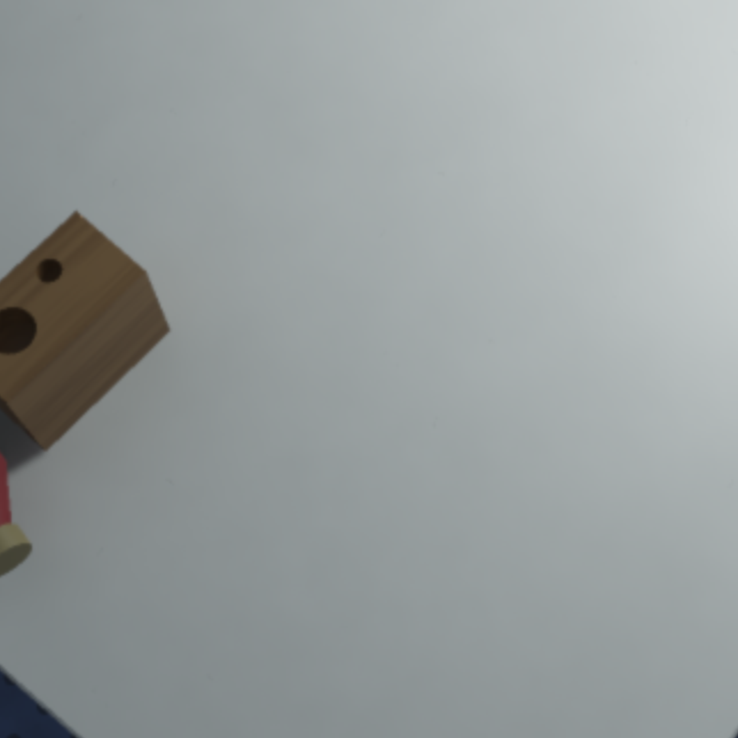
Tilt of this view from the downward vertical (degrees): 21
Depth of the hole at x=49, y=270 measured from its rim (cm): 1
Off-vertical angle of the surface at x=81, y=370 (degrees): 0
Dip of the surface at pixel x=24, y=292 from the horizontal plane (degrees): 0
